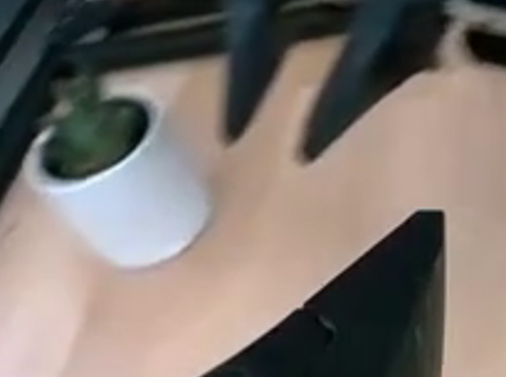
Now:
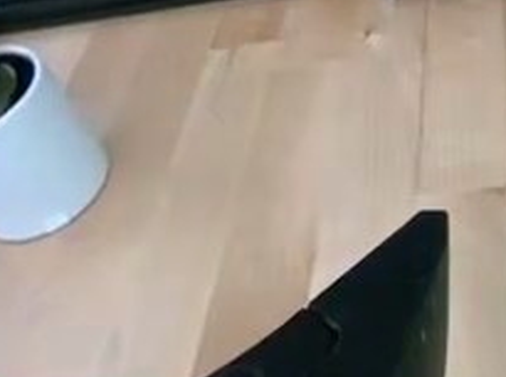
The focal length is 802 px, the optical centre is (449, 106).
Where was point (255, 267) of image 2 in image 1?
hidden
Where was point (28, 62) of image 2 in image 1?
[147, 105]
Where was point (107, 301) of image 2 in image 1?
[224, 325]
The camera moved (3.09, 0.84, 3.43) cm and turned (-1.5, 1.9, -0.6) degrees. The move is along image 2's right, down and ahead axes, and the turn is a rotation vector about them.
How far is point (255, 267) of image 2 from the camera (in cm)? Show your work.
Match in image 1: hidden, so can't triangulate
Estimated depth ≈ 37.4 cm
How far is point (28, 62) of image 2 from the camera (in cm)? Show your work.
Match in image 1: (147, 105)
Lens distortion: small
With the camera's turn undone = (147, 105) rotated by (1.5, -1.9, 0.6) degrees = (116, 80)
Shift in x = 116 - 28 = 88 px
Pixels from centre = 116 - 449 = -333 px
Depth = (focal length * move right - pixels from centre * move ahead) / shift = (802 * 3.09 - (-333) * 3.43) / 88 = (2478.18 - (-1142.19)) / 88 = 3620.37 / 88 = 41.1 cm
